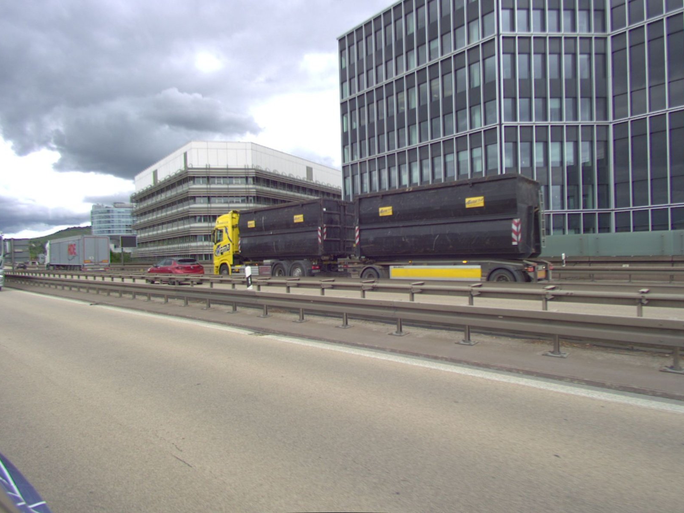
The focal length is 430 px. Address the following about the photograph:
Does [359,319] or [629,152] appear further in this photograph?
[629,152]

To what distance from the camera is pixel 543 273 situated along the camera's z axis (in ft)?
41.5

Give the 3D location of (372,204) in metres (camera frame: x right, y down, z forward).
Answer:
(1.37, -2.22, 18.88)

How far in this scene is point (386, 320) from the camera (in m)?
8.68

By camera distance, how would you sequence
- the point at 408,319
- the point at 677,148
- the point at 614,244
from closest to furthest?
the point at 408,319 < the point at 614,244 < the point at 677,148

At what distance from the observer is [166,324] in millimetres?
10496

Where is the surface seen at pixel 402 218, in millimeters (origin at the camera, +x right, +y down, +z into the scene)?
(2265, -1359, 15796)

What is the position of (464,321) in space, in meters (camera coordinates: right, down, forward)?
(1.85, 0.95, 6.43)

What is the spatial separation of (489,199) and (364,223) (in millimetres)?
6106

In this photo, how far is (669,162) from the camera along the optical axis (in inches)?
1524

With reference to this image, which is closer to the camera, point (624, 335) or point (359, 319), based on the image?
point (624, 335)

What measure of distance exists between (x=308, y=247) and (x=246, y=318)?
29.5 ft

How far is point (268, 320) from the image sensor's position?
10048 millimetres

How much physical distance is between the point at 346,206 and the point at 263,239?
19.4 ft

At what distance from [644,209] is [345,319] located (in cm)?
4213

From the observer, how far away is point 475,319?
634 centimetres

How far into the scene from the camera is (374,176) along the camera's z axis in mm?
53949

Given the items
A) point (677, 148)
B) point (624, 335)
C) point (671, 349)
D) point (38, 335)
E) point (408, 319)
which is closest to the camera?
point (624, 335)

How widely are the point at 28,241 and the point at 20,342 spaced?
31606mm

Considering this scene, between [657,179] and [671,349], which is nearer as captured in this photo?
[671,349]

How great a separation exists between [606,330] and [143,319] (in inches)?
424

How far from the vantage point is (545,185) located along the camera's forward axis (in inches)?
496

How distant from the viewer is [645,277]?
17984 mm
